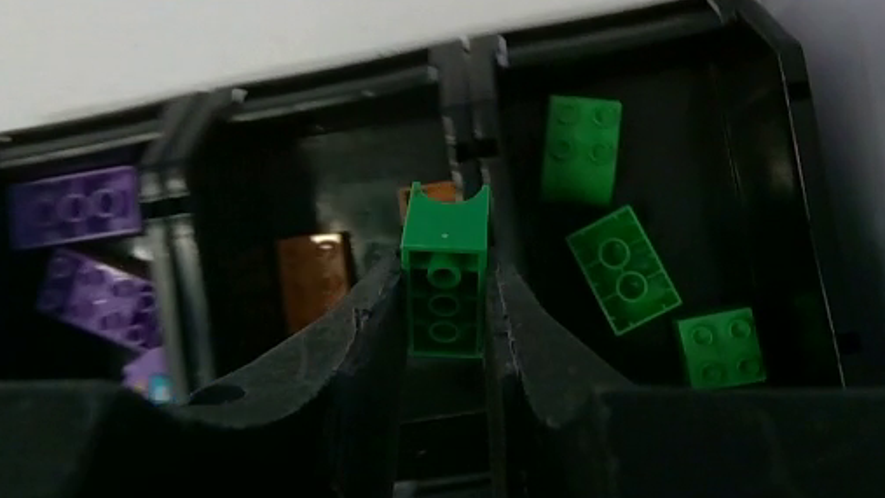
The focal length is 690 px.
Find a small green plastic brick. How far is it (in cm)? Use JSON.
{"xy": [627, 278], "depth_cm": 29.7}
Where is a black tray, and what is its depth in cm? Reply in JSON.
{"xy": [721, 182], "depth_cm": 31.2}
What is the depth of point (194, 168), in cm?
26.9
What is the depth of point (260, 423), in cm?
4.0
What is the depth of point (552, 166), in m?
0.305
